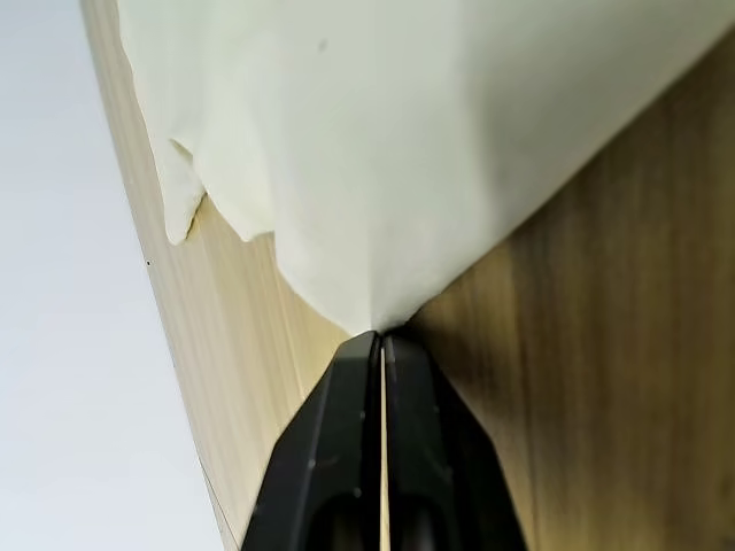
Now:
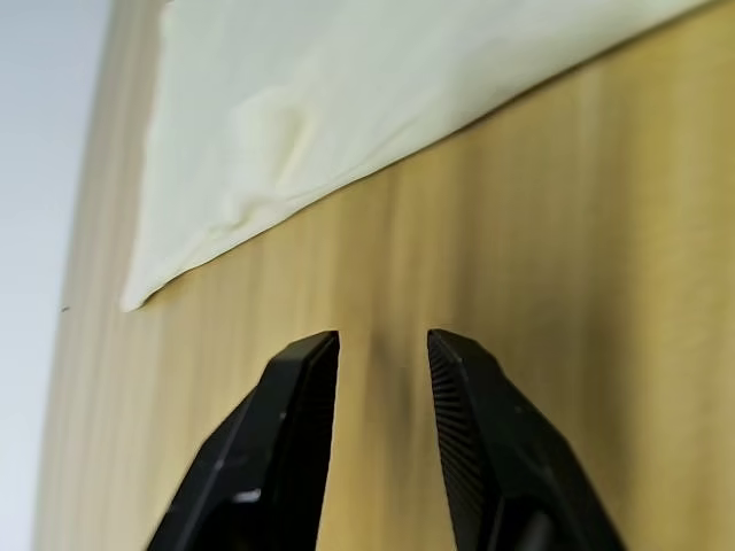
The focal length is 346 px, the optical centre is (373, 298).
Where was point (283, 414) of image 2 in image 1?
on the gripper
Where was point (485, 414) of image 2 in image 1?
on the gripper
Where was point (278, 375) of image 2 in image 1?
on the gripper
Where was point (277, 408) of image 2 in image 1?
on the gripper
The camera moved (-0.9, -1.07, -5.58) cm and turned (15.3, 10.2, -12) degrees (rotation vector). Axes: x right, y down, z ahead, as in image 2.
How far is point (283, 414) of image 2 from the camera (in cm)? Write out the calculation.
In image 1: it moves with the camera, so can't triangulate
Depth: about 6.0 cm
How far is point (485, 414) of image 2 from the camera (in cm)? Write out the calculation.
In image 1: it moves with the camera, so can't triangulate
Depth: about 6.0 cm
